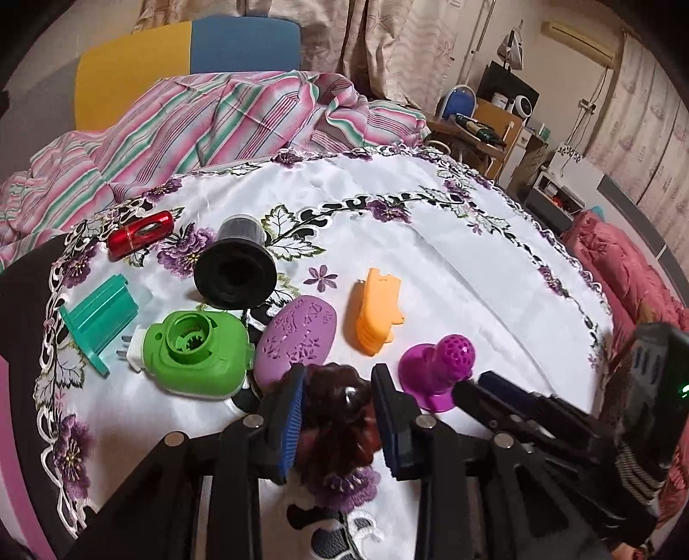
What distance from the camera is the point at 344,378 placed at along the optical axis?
11.2cm

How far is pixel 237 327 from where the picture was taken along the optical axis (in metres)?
0.14

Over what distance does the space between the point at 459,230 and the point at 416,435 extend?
321 mm

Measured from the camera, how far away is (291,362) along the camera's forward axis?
0.15 meters

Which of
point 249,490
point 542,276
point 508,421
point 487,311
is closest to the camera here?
point 249,490

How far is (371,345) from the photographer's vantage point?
0.18 meters

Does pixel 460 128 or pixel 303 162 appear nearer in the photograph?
pixel 303 162

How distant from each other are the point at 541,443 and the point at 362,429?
0.308ft

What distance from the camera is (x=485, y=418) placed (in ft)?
0.40

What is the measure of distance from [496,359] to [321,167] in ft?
1.12

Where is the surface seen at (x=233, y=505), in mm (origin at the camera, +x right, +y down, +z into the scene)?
(-24, 47, 43)

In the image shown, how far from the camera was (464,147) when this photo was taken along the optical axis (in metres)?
1.38

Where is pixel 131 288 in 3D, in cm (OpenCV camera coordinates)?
(-17.6, -1.1, 17.5)

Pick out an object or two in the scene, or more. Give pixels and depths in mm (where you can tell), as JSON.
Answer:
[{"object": "shiny flower tablecloth", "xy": [431, 275], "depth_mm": 252}, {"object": "wall", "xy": [553, 70]}]

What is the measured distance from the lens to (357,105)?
0.45 meters

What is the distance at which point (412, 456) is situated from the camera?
6.7cm

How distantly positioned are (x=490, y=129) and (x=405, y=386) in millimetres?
1896

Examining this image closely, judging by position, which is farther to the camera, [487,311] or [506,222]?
[506,222]
